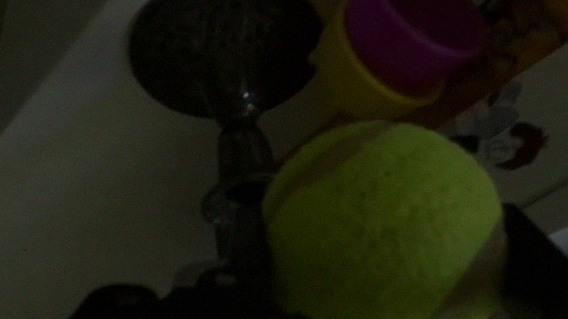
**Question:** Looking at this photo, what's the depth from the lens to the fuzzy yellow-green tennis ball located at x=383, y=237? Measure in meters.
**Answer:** Looks like 0.133 m.

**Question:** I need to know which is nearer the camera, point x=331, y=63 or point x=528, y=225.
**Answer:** point x=528, y=225

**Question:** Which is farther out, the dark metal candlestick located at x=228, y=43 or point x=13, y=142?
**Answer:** point x=13, y=142

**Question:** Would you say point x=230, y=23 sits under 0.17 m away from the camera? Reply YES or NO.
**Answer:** NO

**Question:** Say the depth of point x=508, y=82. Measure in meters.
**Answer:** About 0.262 m from the camera.

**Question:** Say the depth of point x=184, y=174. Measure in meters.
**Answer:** It's 0.376 m away.

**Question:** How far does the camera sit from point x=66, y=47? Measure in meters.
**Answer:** That's 0.285 m.

